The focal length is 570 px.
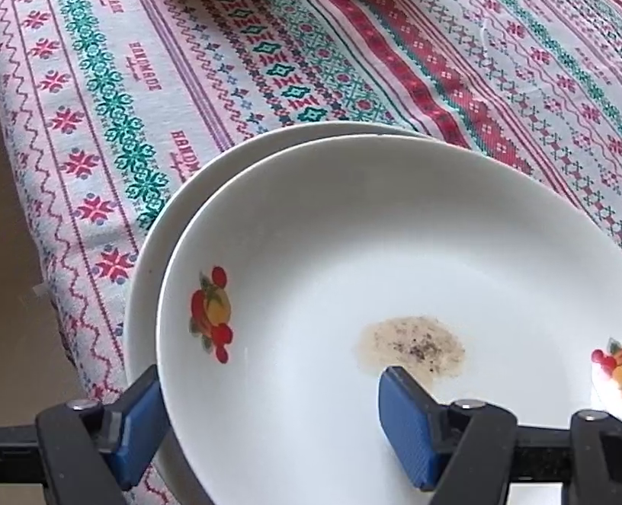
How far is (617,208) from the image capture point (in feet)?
0.990

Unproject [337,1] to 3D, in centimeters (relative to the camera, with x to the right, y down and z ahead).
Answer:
(1.8, -16.0, 34.0)

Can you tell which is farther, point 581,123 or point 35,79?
point 581,123

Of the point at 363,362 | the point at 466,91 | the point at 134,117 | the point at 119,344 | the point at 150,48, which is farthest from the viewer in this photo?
the point at 466,91

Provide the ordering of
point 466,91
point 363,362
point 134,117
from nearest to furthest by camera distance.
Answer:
point 363,362
point 134,117
point 466,91

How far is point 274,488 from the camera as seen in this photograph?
144 millimetres

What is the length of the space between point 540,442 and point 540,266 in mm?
118

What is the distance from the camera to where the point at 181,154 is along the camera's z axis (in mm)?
253

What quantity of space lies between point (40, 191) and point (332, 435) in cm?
16.5

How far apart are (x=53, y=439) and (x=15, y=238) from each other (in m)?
0.835

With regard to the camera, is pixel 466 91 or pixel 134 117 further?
pixel 466 91

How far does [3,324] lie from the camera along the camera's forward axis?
73.7cm

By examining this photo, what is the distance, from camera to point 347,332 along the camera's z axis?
18.5cm

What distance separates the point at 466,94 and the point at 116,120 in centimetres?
19.9

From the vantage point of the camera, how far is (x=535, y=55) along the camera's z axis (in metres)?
0.362

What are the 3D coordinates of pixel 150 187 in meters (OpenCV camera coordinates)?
(-0.070, -0.028, 0.240)

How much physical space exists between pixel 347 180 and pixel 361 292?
0.040 meters

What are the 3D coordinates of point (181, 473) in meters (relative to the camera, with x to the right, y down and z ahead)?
(-0.033, 0.057, 0.137)

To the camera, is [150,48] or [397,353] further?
[150,48]

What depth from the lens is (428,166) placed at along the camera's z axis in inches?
8.12

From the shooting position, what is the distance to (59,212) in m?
0.226

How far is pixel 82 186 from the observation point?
9.19 inches

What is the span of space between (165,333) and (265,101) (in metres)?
0.168
